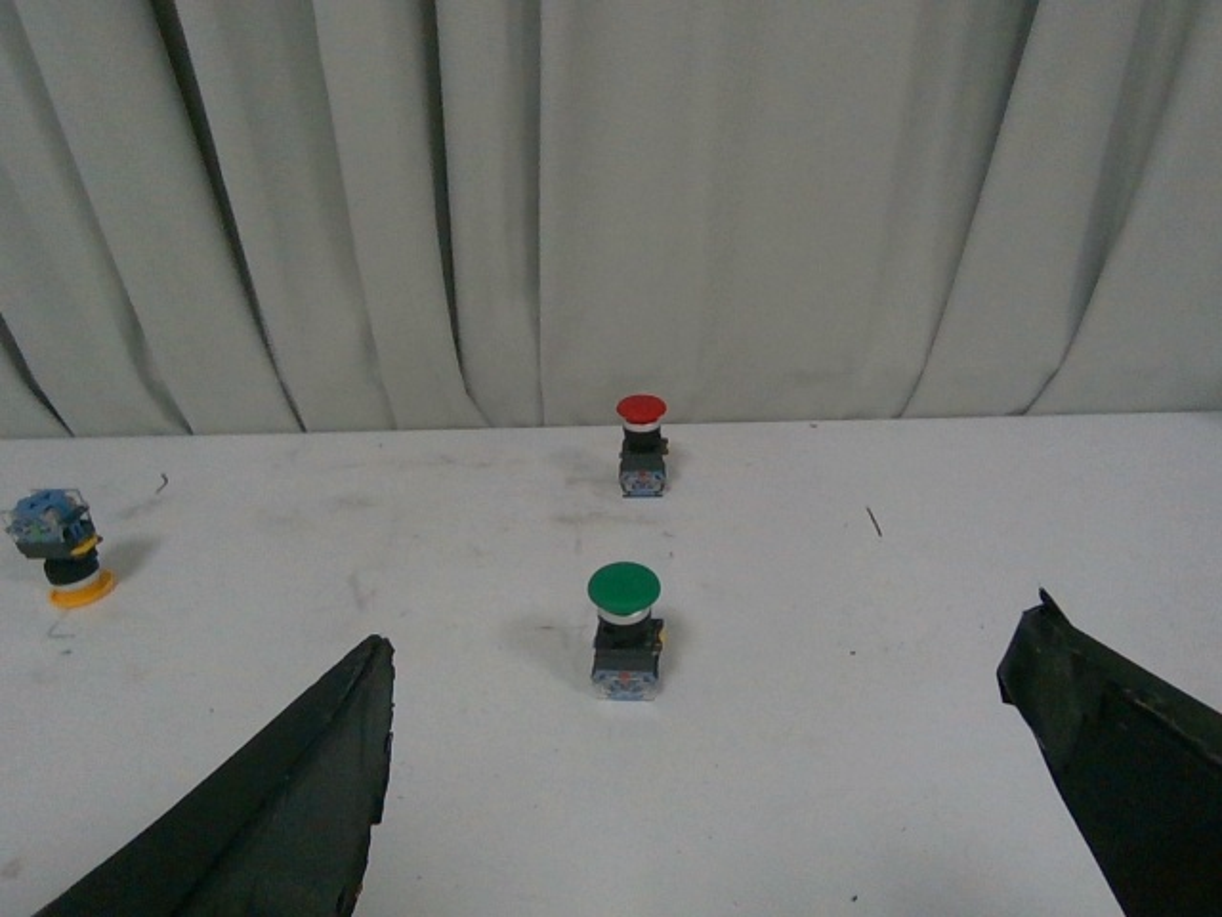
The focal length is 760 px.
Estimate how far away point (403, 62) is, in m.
0.521
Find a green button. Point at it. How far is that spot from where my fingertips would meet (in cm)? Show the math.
Where the fingertips would meet: at (672, 638), depth ~ 10.0 cm
Green button: at (625, 587), depth ~ 39.4 cm
Ahead = object depth - fingertip depth = 39.4 - 10.0 = 29.4 cm
Right of the fingertips ~ -0.1 cm
Down from the fingertips ~ 4.0 cm
Total distance = sqrt(ahead**2 + right**2 + down**2) = sqrt(29.4**2 + (-0.1)**2 + 4.0**2) = 29.7 cm
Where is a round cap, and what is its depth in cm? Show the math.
Position in the image: (638, 409)
Edges: (617, 408), (665, 408)
Size in the image = 665 - 617 = 48 px
Actual size ~ 3.6 cm
Depth = focal length * actual size / size in the image = 760 * 3.6 / 48 = 57.0 cm
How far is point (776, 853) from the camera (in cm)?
34.5
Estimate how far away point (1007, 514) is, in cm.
56.8
